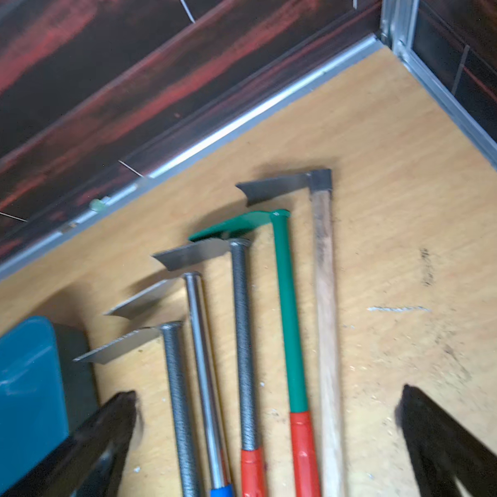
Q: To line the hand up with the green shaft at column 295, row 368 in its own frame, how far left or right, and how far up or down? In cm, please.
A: 4 to the right, 17 down
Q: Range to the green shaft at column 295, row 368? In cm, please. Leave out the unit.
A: 32
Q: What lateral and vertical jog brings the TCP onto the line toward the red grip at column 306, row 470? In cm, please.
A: 5 to the right, 23 down
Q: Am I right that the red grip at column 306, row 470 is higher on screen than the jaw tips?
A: no
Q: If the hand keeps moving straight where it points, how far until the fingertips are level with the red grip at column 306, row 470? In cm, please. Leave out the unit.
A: 10
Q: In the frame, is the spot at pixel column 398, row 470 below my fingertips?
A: yes
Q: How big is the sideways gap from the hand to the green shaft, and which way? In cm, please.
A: 4 to the right
